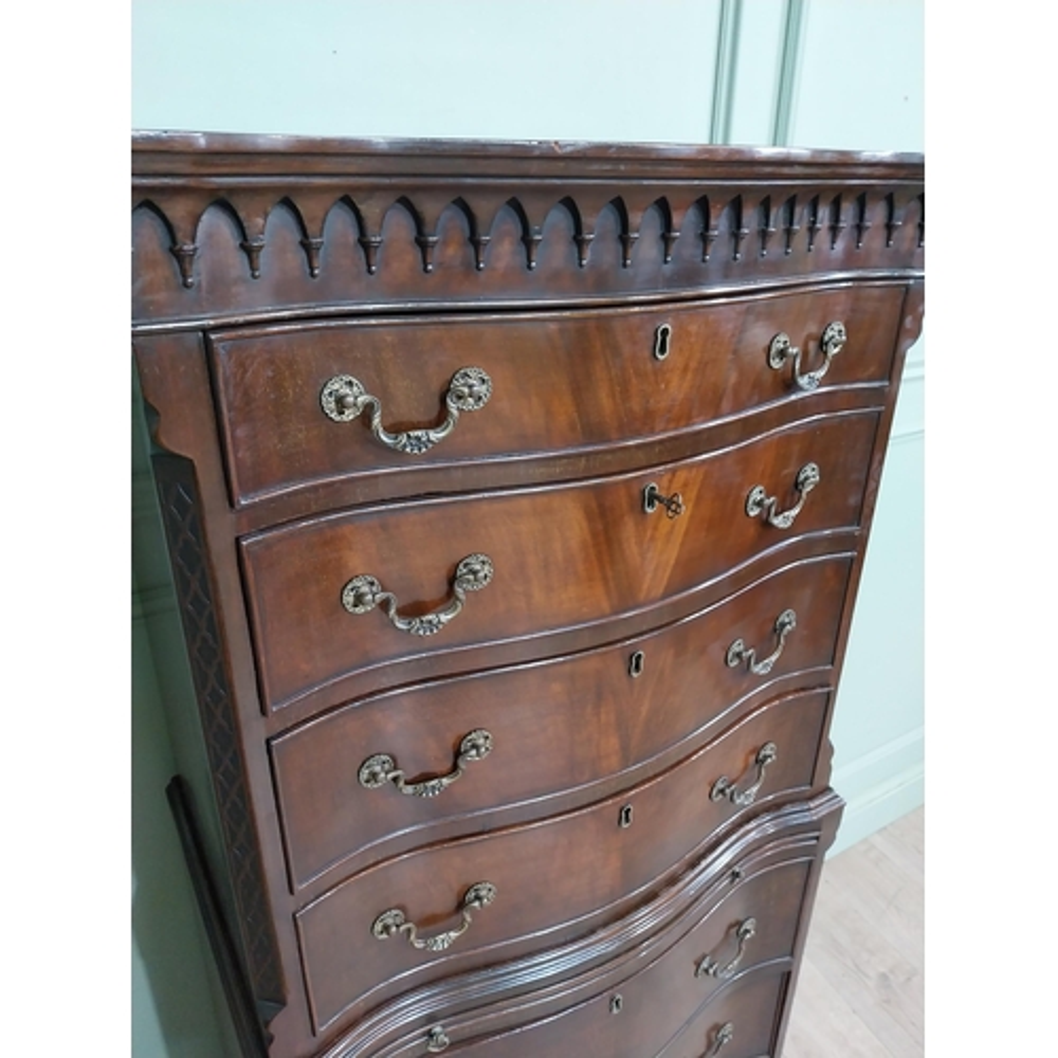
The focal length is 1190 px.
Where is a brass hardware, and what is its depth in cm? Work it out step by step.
Position in the image: (413, 441)
Opposite edges: (324, 411), (487, 403)
Apparent span = sqrt((487 - 324)^2 + (411 - 403)^2) = 163 px
True span ≈ 12.0 cm
Depth = focal length * true span / apparent span = 1190 * 12.0 / 163 = 87.6 cm
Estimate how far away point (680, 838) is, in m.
1.244
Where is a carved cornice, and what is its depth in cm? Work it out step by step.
Position in the image: (534, 219)
Opposite edges: (134, 206), (921, 219)
Apparent span = sqrt((921 - 134)^2 + (219 - 206)^2) = 787 px
True span ≈ 59.4 cm
Depth = focal length * true span / apparent span = 1190 * 59.4 / 787 = 89.8 cm
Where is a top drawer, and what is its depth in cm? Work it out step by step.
Position in the image: (521, 381)
Opposite edges: (223, 420), (896, 331)
Apparent span = sqrt((896 - 223)^2 + (420 - 331)^2) = 679 px
True span ≈ 52.4 cm
Depth = focal length * true span / apparent span = 1190 * 52.4 / 679 = 91.8 cm
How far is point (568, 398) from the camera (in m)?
0.940
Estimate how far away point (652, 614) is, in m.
1.081
